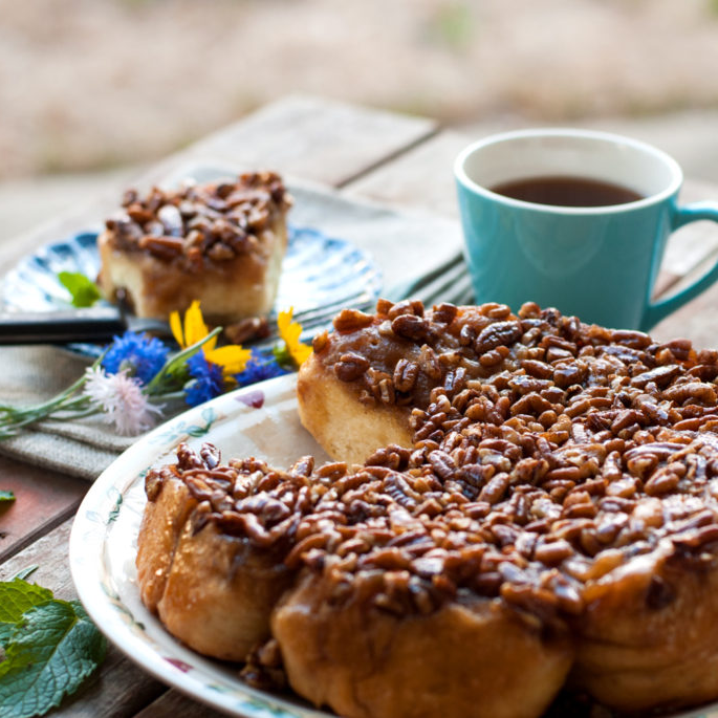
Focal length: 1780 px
(1) How far is the small blue and white plate at pixel column 299, row 286 to the teal ceramic mug at pixel column 579, row 236?
Solution: 5.5 inches or so.
(2) Give the depth of the small blue and white plate at pixel column 299, row 286 relative to the camera.
Solution: Roughly 31.4 inches from the viewpoint.
(3) What's the z-distance of the teal ceramic mug at pixel column 579, row 236 from the camera?
Solution: 28.7 inches.
(4) How far is point column 37, row 420 from where the picture was taken?
Solution: 27.1 inches.
(5) So how much further back is point column 31, row 280 than point column 369, row 497, then?
Solution: Point column 31, row 280 is farther by 8.9 inches.
(6) Point column 91, row 327 is how far from the camera?
Solution: 28.7 inches, roughly.
